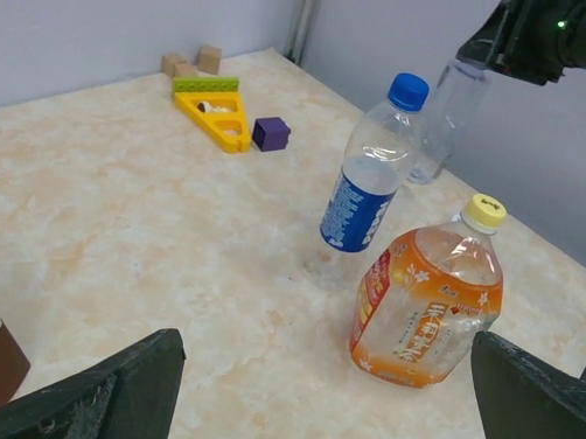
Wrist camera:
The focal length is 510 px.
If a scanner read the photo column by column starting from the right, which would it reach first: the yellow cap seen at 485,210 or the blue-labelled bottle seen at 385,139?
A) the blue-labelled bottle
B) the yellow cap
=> B
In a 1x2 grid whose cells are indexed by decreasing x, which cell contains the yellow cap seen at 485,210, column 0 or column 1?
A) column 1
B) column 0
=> B
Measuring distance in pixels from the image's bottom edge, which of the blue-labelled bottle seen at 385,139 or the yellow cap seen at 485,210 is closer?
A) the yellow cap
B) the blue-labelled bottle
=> A
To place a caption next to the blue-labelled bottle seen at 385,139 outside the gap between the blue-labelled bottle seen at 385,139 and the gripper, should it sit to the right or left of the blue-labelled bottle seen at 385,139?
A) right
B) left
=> A
